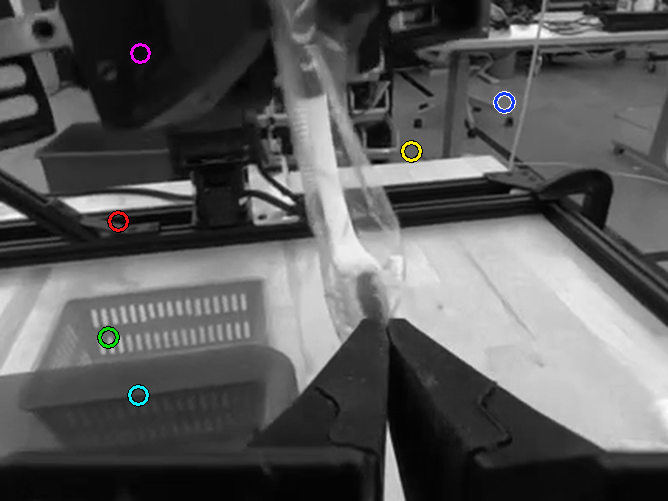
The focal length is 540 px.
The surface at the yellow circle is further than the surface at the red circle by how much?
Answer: Something like 239.0 cm.
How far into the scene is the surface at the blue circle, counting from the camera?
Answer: Somewhere near 371.7 cm.
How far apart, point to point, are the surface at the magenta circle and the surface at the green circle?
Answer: About 31.7 cm, straight-line.
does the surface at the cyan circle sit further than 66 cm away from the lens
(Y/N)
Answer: N
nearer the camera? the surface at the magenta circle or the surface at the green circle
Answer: Looks like the surface at the magenta circle.
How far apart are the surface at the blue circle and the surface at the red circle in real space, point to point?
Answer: Around 357.9 cm.
